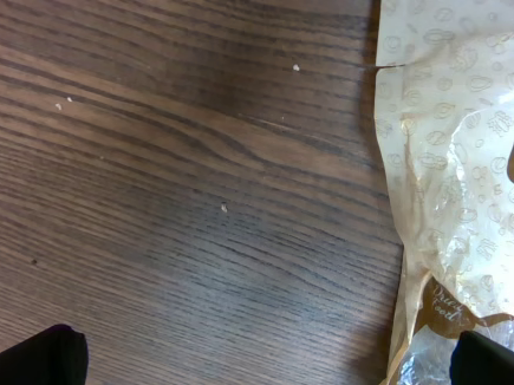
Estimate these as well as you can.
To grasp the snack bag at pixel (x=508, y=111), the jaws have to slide right.
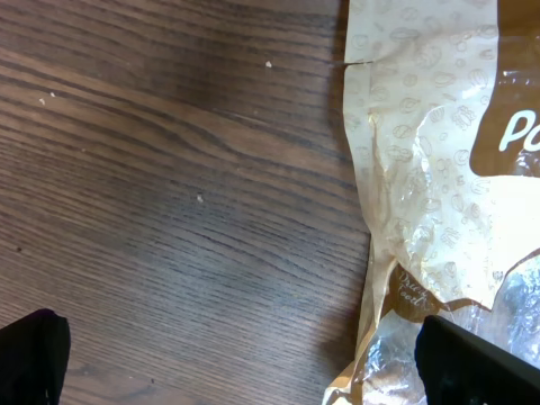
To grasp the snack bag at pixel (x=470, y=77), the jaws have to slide right.
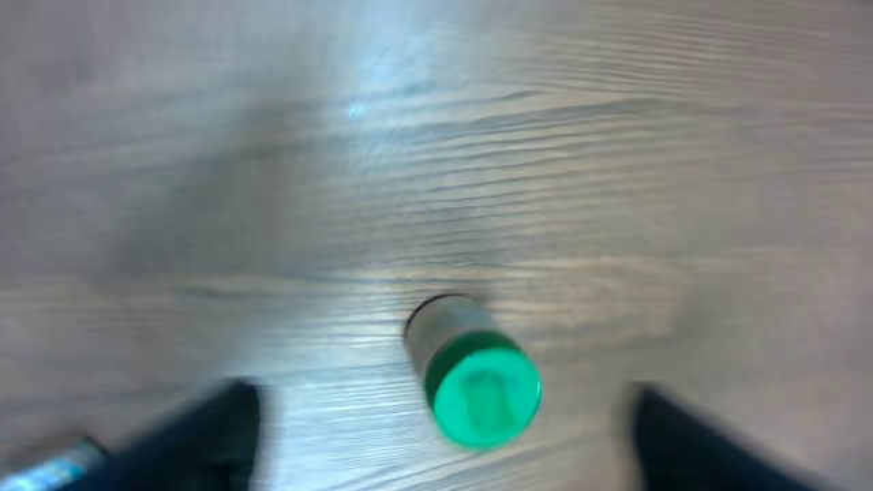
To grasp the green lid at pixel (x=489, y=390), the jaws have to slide right.
